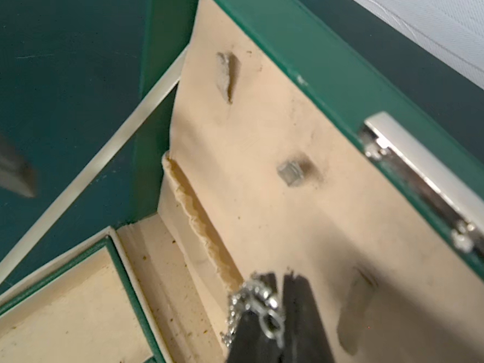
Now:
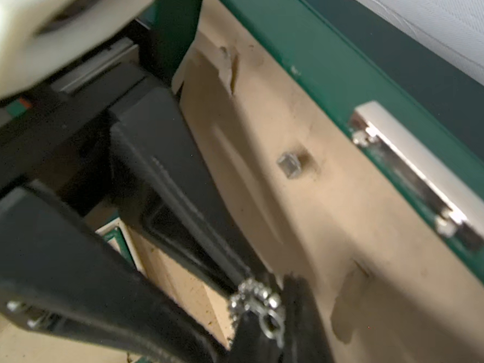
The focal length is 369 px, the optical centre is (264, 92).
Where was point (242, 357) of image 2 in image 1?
on the gripper
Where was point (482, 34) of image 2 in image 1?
[480, 38]
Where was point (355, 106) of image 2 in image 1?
moved
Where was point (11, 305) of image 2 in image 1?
moved
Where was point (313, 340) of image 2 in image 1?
on the gripper
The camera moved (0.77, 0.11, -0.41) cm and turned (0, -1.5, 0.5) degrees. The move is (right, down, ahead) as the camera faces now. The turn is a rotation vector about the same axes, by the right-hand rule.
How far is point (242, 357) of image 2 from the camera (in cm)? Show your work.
Same point in image 1: it moves with the camera, so can't triangulate
Depth ≈ 6.7 cm
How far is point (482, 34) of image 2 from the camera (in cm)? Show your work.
Same point in image 1: (480, 38)
Lens distortion: small
Without the rotation = (480, 38) rotated by (0, 1.5, -0.5) degrees = (493, 35)
Disparity in x = 493 − 482 = 11 px
Pixels from centre = 493 − 264 = 229 px
Depth = (focal length × move right − pixels from centre × move ahead) ÷ disparity = (369 × 0.77 − 229 × (-0.41)) ÷ 11 = (284.13 − (-93.89)) ÷ 11 = 378.02 ÷ 11 = 34.4 cm
